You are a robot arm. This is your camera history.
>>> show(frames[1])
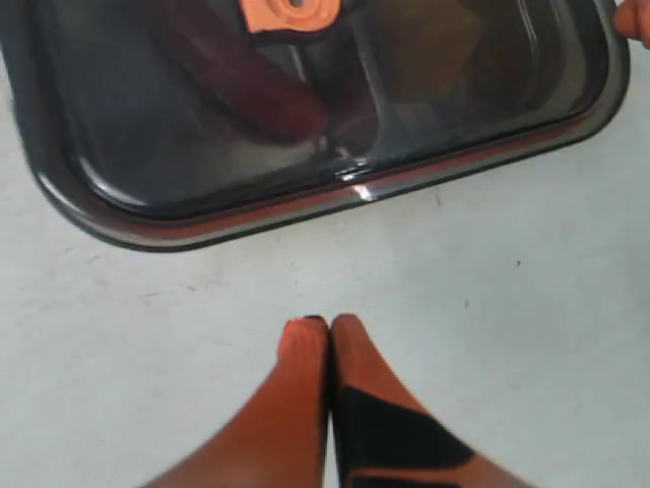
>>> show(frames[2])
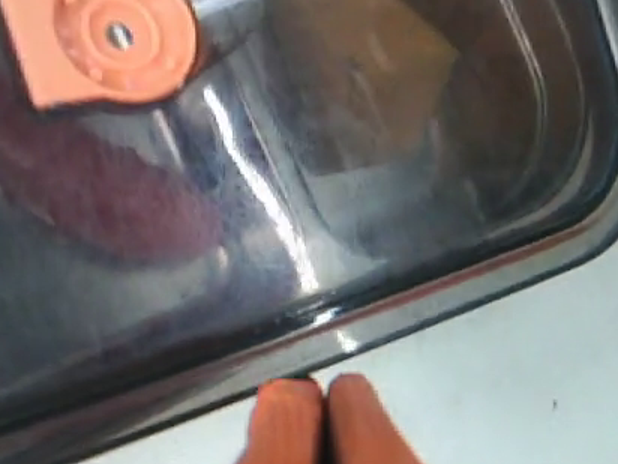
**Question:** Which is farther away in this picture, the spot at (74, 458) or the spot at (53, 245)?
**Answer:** spot at (53, 245)

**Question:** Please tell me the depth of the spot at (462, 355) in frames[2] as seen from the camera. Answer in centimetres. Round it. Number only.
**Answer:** 25

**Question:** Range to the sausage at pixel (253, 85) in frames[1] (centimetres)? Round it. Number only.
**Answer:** 23

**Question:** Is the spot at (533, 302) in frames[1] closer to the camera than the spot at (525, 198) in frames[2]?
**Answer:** nope

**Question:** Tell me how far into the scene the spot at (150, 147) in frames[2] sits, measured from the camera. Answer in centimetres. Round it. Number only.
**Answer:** 22

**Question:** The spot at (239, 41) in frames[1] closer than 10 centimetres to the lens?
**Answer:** nope

